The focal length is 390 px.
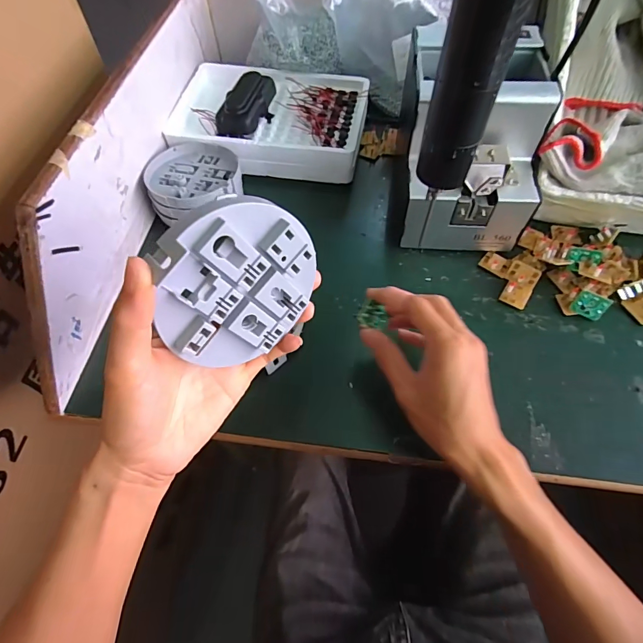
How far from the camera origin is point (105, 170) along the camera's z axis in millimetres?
388

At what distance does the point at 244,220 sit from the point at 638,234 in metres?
0.460

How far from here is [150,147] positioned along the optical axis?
0.461m

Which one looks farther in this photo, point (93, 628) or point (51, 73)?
point (51, 73)

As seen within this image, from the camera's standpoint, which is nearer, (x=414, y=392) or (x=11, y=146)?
(x=414, y=392)

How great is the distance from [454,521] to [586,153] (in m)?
0.440

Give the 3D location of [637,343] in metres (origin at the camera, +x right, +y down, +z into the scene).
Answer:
(0.301, 0.021, 0.375)

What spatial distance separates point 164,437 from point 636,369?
40.5cm

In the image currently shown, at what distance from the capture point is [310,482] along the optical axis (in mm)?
553

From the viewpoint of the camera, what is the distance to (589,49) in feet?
1.389

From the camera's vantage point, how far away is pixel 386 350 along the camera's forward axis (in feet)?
1.016

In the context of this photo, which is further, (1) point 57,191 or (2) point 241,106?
(2) point 241,106

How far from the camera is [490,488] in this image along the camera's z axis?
0.266 meters

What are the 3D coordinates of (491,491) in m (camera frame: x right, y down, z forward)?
(0.115, 0.115, 0.266)

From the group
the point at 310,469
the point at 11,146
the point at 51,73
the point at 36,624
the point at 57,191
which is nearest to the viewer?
the point at 36,624

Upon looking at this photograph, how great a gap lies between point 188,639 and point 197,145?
99.9cm

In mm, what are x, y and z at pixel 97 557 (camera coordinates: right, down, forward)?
(-135, 143, 238)

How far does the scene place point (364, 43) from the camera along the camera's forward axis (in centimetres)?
51.2

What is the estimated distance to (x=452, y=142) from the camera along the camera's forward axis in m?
0.231

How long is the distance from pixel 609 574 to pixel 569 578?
3.5cm

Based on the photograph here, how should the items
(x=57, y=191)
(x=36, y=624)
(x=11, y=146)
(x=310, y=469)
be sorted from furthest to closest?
1. (x=310, y=469)
2. (x=11, y=146)
3. (x=57, y=191)
4. (x=36, y=624)

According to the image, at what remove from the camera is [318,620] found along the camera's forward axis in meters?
0.441

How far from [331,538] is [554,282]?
40.2 centimetres
